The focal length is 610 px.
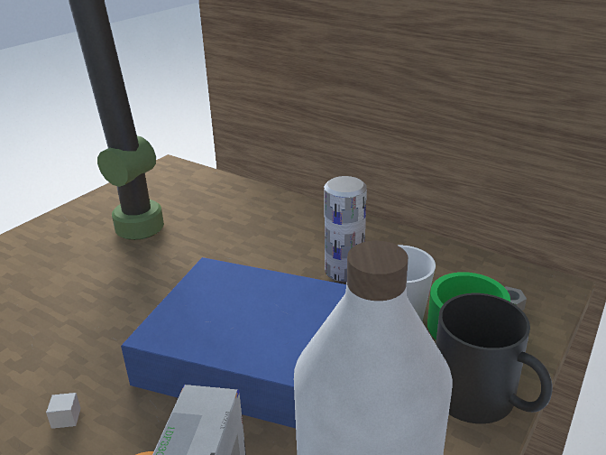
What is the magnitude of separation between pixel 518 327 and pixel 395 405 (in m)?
0.346

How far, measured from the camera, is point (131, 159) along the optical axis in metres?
0.860

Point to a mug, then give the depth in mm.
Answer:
(486,367), 563 mm

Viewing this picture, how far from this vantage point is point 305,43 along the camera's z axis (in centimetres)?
106.1

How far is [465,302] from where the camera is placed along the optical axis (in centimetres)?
62.8

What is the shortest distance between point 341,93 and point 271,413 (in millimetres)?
625

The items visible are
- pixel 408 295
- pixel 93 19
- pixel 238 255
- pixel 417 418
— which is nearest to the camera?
pixel 417 418

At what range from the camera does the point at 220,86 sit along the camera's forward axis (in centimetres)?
122.0

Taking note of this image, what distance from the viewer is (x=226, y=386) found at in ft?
1.997

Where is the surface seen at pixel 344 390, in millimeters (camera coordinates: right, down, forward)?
(21, 82, 307)

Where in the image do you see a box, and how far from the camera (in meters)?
[232,335], 0.641 meters

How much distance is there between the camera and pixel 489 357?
0.556 m

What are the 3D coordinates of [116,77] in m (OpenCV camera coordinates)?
(-0.244, -0.197, 0.820)

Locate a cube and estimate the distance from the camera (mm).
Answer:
[63, 410], 606 mm

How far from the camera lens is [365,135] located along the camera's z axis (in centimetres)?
107.2

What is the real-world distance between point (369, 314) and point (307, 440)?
0.281 feet

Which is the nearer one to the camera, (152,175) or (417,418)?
(417,418)

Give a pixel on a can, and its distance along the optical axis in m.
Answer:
(343,222), 0.760 m

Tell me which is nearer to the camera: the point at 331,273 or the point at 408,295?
the point at 408,295

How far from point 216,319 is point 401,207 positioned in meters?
0.525

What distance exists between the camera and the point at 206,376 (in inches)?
24.07
